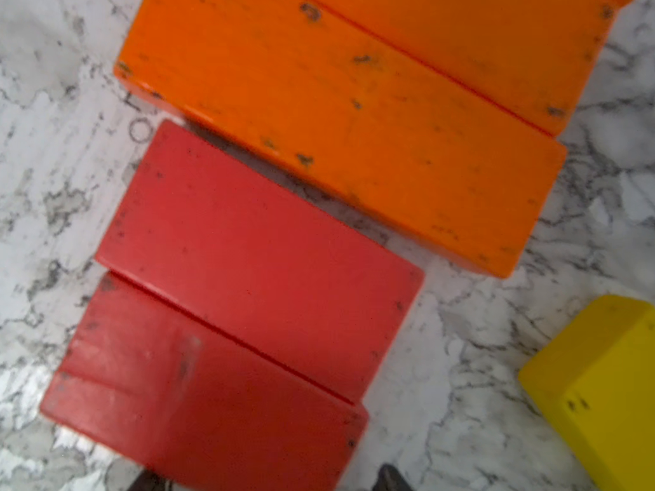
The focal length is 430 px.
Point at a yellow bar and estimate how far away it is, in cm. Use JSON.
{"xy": [615, 384], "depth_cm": 9.1}
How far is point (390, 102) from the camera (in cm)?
8.5
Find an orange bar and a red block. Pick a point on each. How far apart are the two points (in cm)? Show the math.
Orange bar: at (234, 51), depth ≈ 8.2 cm
Red block: at (213, 239), depth ≈ 8.3 cm
Gap across the image ≈ 3.4 cm
Depth gap = 8.3 - 8.2 = 0.1 cm
Straight-line distance = sqrt(gap across the image^2 + depth gap^2) = sqrt(3.4^2 + 0.1^2) = 3.4 cm
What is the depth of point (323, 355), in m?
0.087
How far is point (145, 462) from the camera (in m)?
0.086
